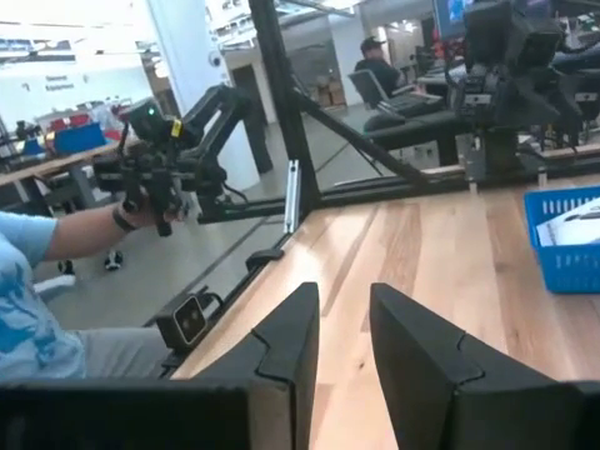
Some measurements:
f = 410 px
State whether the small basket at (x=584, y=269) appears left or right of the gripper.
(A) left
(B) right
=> (B) right
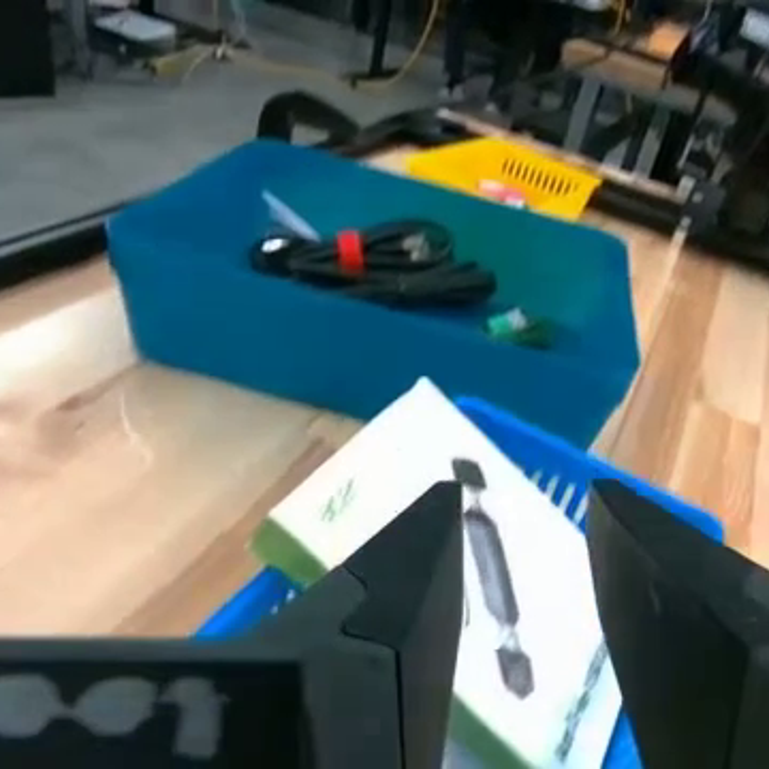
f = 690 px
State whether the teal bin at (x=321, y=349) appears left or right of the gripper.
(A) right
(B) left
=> (B) left
